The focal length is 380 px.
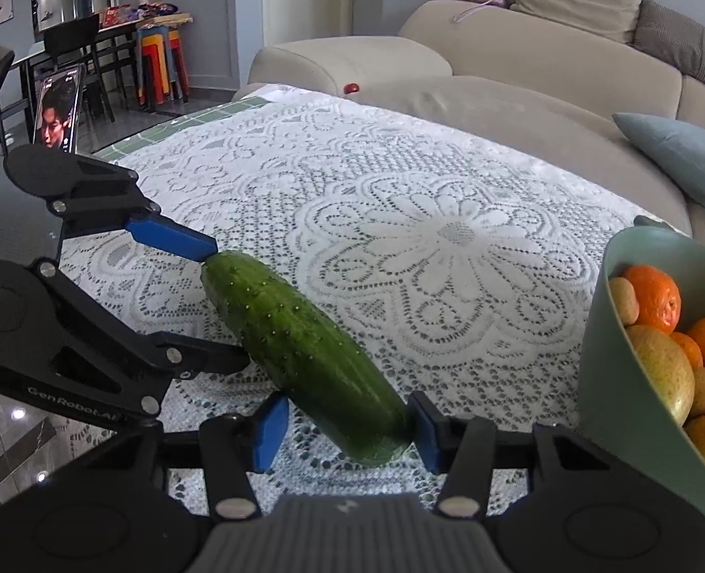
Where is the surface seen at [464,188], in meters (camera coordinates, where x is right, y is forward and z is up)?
(0.113, 0.368, 0.101)

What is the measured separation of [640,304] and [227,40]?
8.350ft

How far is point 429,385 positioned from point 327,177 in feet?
0.812

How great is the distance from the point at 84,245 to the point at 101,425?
25.2 centimetres

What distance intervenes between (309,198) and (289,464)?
0.794 feet

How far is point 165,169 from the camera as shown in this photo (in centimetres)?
39.9

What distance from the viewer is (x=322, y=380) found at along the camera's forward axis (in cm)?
12.5

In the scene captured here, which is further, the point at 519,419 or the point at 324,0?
the point at 324,0

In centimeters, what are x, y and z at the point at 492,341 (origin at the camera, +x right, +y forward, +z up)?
(8.4, 21.6, -3.2)

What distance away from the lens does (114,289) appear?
0.240 metres

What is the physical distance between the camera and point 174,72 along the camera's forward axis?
2134 millimetres

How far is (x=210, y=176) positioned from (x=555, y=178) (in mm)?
409

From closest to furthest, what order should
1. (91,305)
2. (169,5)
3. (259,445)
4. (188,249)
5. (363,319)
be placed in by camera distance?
(259,445), (91,305), (188,249), (363,319), (169,5)

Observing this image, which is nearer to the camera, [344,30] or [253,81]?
[253,81]

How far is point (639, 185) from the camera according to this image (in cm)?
46.3

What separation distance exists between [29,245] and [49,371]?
0.192ft

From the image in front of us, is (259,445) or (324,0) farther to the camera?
(324,0)

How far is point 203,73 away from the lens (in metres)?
2.208

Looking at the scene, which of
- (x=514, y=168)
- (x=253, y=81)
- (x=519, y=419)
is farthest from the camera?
(x=253, y=81)

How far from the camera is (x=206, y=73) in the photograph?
2.195m

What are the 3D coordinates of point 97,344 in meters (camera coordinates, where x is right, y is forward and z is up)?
(-0.095, 0.118, -0.021)

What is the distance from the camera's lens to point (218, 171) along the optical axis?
0.388 m

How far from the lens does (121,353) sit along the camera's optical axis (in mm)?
121
